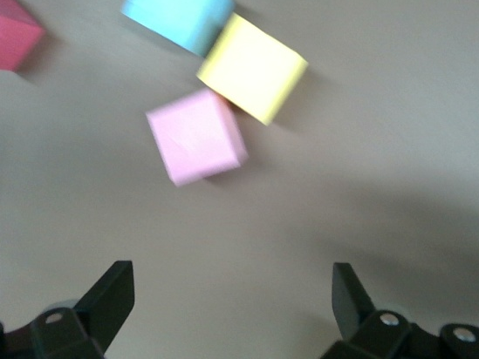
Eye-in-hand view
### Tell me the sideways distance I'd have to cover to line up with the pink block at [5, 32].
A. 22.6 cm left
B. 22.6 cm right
A

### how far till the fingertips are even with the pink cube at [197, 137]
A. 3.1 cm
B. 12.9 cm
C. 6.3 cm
B

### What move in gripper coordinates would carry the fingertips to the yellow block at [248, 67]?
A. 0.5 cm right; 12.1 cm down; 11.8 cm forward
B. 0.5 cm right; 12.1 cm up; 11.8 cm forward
B

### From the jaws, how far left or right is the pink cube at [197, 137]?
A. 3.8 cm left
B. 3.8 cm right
A

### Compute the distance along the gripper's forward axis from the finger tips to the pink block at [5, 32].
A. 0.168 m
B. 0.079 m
A

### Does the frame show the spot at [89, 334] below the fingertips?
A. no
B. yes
B

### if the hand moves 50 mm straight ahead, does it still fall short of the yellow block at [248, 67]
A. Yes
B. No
A

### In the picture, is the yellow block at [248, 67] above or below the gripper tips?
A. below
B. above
B

